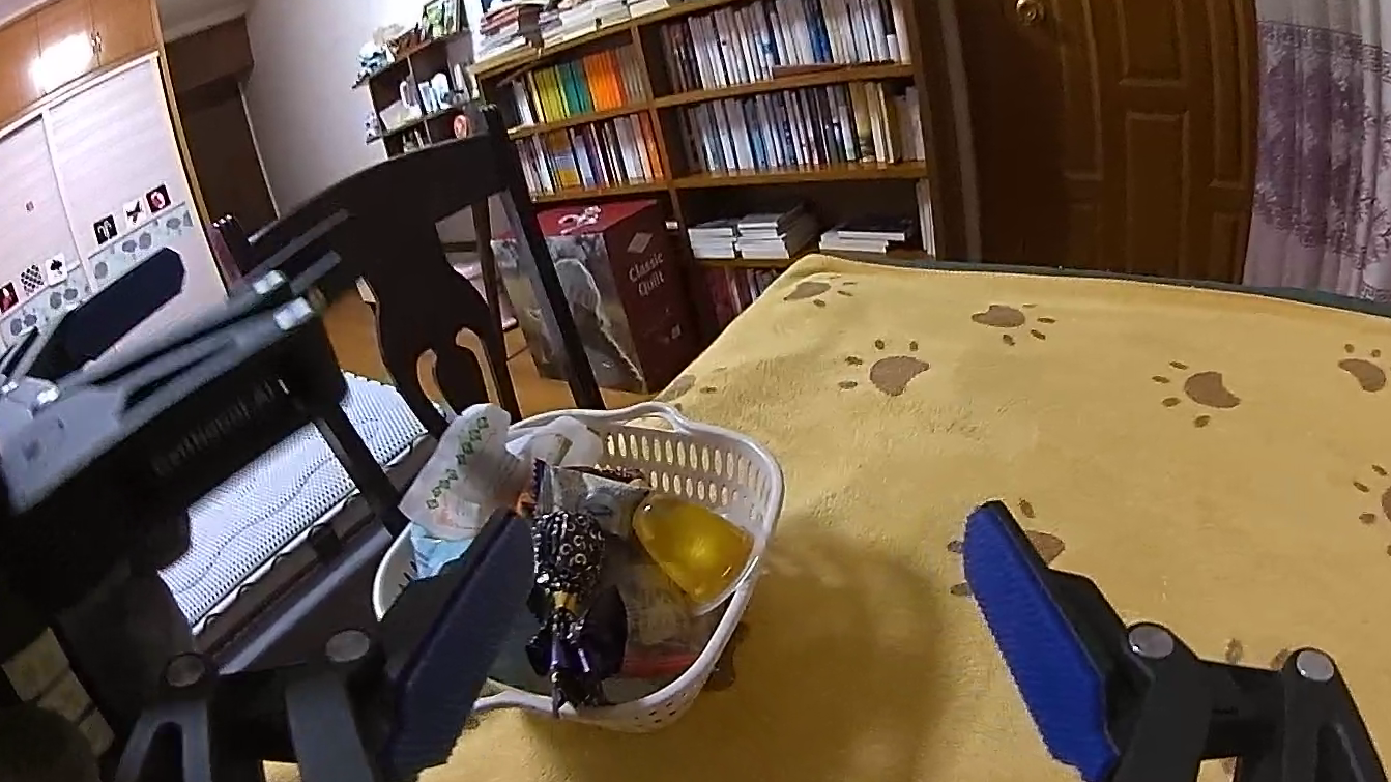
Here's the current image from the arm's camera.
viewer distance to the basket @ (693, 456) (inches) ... 12.6
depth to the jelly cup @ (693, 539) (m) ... 0.241
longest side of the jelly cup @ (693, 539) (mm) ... 48
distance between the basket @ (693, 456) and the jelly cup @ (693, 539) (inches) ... 3.2
